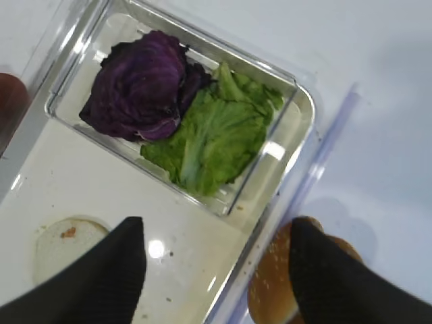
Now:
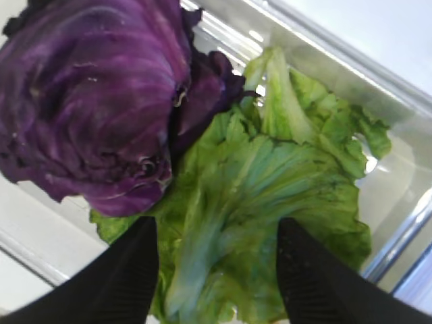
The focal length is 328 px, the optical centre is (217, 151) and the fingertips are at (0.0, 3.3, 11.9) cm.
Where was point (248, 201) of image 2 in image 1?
[215, 128]
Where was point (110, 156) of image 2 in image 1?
[152, 109]
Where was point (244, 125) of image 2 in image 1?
[211, 95]
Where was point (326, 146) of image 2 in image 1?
[249, 101]
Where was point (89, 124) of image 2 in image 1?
[142, 97]
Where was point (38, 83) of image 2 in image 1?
[121, 81]
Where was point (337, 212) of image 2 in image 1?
[255, 129]
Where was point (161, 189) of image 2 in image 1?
[175, 124]
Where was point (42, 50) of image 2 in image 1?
[121, 67]
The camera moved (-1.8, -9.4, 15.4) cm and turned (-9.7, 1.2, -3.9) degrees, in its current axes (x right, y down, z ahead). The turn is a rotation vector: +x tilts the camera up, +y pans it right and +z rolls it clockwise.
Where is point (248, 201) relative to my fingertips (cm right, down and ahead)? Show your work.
Same point in image 1: (215, 128)
Lens distortion: small
Without the rotation = (215, 128) rotated by (9.7, -1.2, 3.9) degrees = (212, 71)
Shift in y = 71 − 201 = -130 px
Pixels from centre = 71 − 151 = -80 px
Depth = (focal length × move down − pixels from centre × move ahead) / shift = (328 × (-9.4) − (-80) × 15.4) / (-130) = (-3083.2 − (-1232)) / (-130) = -1851.2 / (-130) = 14.2 cm
Right of the camera = (x − centre x) × depth / focal length = (248 − 217) × 14.2 / 328 = 1.3 cm
Down from the camera = (y − centre y) × depth / focal length = (201 − 151) × 14.2 / 328 = 2.2 cm
Offset = (right, down, depth) − fingertips = (1.3, 2.2, 14.2) − (0.0, 3.3, 11.9) = (1.3, -1.1, 2.3) cm
Between the fingers? no
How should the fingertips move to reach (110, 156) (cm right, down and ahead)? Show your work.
Same point in image 1: (152, 109)
Lens distortion: small
Without the rotation = (152, 109) rotated by (9.7, -1.2, 3.9) degrees = (147, 46)
Shift in y = 46 − 156 = -110 px
Pixels from centre = 46 − 151 = -105 px
Depth = (focal length × move down − pixels from centre × move ahead) / shift = (328 × (-9.4) − (-105) × 15.4) / (-110) = (-3083.2 − (-1617)) / (-110) = -1466.2 / (-110) = 13.3 cm
Right of the camera = (x − centre x) × depth / focal length = (110 − 217) × 13.3 / 328 = -4.3 cm
Down from the camera = (y − centre y) × depth / focal length = (156 − 151) × 13.3 / 328 = 0.2 cm
Offset = (right, down, depth) − fingertips = (-4.3, 0.2, 13.3) − (0.0, 3.3, 11.9) = (-4.3, -3.1, 1.4) cm
Between the fingers? no
